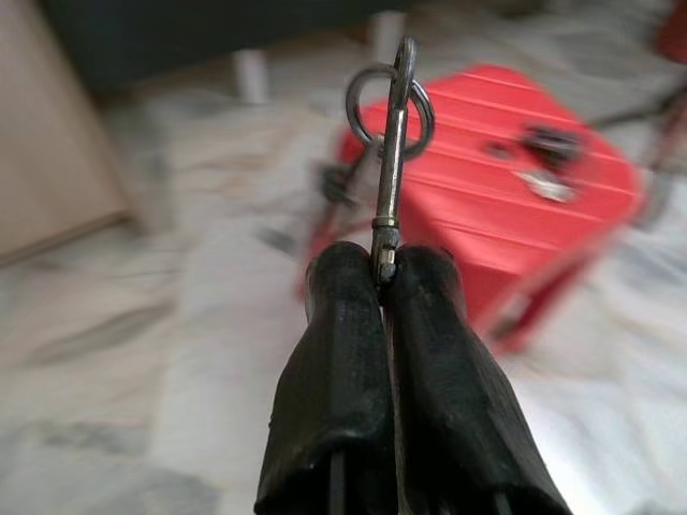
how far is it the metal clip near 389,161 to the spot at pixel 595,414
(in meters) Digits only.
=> 0.877
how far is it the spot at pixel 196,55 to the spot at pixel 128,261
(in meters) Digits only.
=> 0.434
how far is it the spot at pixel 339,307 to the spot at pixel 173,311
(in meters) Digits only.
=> 0.836
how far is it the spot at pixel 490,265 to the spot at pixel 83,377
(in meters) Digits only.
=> 0.743
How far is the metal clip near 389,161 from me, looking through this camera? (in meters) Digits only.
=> 0.097
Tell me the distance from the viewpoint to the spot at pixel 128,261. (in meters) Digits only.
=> 0.877
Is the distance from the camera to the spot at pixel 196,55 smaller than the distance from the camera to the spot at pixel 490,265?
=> nope
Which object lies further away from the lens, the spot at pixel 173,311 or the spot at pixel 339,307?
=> spot at pixel 173,311
